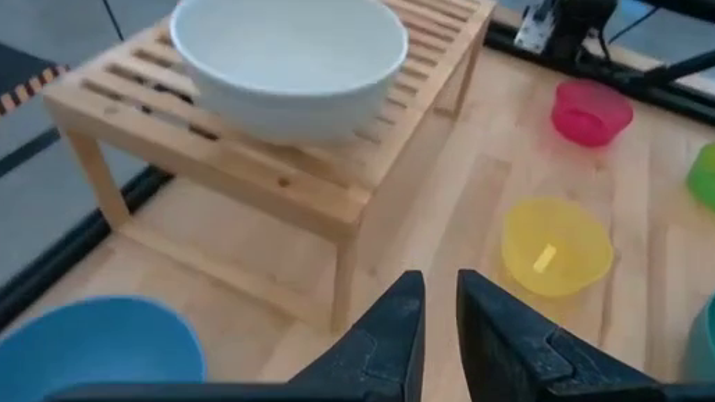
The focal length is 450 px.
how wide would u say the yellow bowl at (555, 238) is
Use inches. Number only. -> 4.6
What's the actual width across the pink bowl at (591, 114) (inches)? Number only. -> 4.3
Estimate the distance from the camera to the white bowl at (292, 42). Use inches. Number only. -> 13.7
